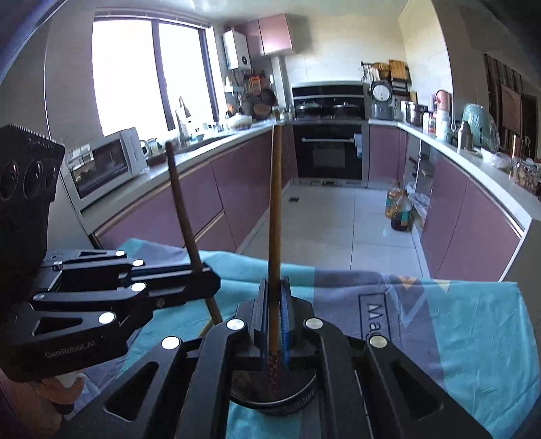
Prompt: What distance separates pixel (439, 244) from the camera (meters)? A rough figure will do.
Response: 0.84 metres.

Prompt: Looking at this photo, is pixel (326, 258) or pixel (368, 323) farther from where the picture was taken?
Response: Pixel (326, 258).

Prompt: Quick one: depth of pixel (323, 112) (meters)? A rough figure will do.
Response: 1.92 metres.

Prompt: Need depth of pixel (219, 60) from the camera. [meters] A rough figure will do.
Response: 1.58 metres.

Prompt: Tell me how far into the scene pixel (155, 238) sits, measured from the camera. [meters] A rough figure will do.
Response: 0.74 metres.

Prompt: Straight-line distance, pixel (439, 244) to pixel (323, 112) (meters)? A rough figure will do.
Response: 1.78 metres.

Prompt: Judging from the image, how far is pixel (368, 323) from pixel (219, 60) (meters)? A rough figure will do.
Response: 2.47 metres.

